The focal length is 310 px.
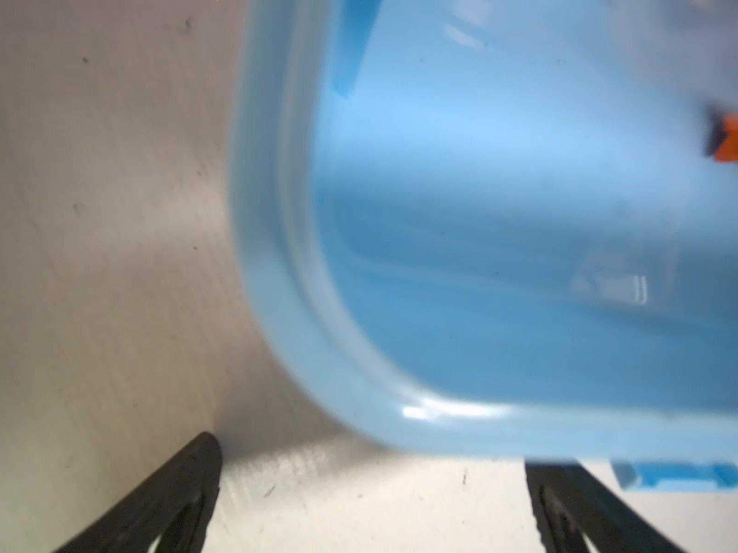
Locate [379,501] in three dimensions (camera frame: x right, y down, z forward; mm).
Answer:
(4, 76, 112)

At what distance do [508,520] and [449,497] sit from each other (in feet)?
0.100

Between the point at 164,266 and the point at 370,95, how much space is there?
72mm

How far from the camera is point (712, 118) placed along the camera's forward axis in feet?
0.325

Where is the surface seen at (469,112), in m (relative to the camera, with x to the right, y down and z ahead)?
(0.028, -0.042, 0.084)

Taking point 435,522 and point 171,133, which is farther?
point 435,522

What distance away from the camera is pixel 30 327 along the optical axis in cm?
8.4

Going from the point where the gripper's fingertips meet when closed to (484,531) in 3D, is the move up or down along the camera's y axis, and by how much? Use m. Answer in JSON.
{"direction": "down", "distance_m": 0.046}

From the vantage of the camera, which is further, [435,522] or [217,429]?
[435,522]

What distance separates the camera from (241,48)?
3.21 inches

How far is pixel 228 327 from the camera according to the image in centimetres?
9.3

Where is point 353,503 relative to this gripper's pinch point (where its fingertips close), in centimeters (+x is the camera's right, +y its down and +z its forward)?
(-0.7, 2.6, 1.4)

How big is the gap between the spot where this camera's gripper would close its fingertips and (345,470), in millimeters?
20

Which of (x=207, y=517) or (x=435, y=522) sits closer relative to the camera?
(x=207, y=517)

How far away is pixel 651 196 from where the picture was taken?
100mm

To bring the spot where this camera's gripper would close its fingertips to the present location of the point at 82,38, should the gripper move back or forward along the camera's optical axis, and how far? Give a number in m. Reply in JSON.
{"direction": "back", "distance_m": 0.020}

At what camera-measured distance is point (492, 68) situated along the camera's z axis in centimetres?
8.3

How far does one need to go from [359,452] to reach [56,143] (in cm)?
12.0

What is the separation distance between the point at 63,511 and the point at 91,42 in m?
0.121

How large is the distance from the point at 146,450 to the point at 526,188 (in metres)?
0.135

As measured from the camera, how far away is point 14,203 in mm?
79

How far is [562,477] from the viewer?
77mm

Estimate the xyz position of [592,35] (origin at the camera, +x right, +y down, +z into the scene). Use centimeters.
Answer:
(6.4, -6.4, 8.6)

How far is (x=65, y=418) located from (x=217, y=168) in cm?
7.8

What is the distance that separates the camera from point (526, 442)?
0.319 feet
